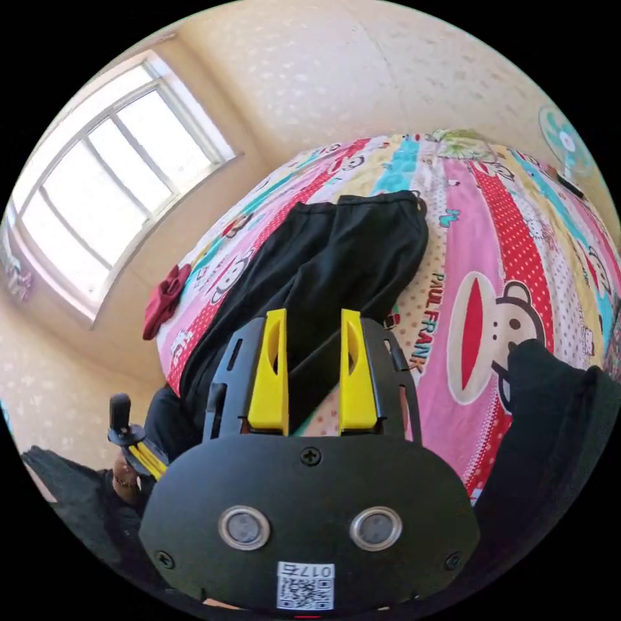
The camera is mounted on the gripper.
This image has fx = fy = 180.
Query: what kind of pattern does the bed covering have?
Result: it has colourful stripes with polka dots and cartoon monkey faces.
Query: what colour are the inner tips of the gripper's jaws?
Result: they're bright yellow.
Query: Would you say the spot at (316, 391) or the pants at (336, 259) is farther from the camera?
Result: The pants at (336, 259).
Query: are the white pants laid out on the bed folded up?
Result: the pants on the bed aren't white, they're black, and they're spread out rather than folded up.
